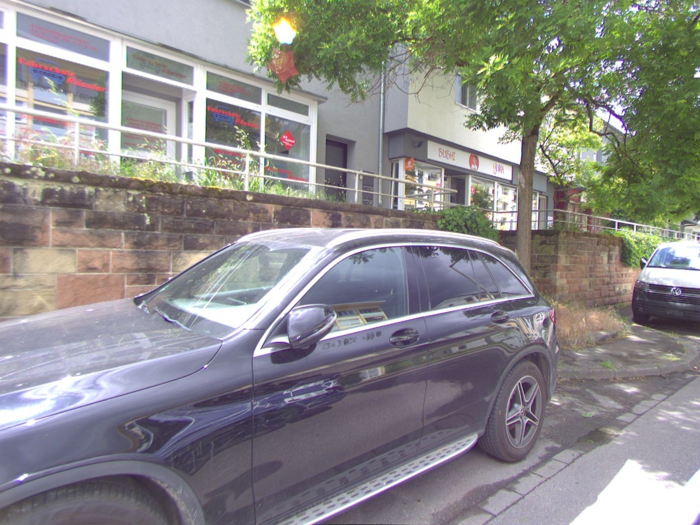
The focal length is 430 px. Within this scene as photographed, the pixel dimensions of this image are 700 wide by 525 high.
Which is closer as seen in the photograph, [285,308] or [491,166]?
[285,308]

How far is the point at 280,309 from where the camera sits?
369cm

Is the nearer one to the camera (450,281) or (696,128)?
(450,281)

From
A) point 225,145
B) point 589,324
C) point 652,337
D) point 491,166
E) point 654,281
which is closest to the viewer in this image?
point 225,145

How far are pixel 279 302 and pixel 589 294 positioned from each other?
302 inches

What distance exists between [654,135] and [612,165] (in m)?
5.07

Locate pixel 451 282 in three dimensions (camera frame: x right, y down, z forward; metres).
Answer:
(0.71, 0.13, 3.03)

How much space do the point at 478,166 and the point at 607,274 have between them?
5056mm

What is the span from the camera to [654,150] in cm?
546

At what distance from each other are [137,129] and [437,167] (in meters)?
10.5

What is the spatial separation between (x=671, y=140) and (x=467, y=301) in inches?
171

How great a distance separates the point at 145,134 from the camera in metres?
4.15

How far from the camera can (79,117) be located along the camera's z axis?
3883 mm

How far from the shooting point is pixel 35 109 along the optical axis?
11.6 ft

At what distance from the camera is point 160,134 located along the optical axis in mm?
4162

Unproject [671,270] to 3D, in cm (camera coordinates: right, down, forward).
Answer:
(705, 17, 936)

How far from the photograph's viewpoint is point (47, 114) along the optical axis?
11.8 feet

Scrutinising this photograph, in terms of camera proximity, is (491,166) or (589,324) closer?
(589,324)

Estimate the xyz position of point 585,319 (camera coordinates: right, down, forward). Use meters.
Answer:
(3.67, 0.86, 6.68)

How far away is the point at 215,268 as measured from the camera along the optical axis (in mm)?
3129

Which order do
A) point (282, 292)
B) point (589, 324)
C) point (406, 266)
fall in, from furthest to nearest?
point (589, 324) > point (282, 292) > point (406, 266)

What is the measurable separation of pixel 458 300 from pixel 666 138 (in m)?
4.23

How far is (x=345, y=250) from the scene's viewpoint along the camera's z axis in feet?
7.73
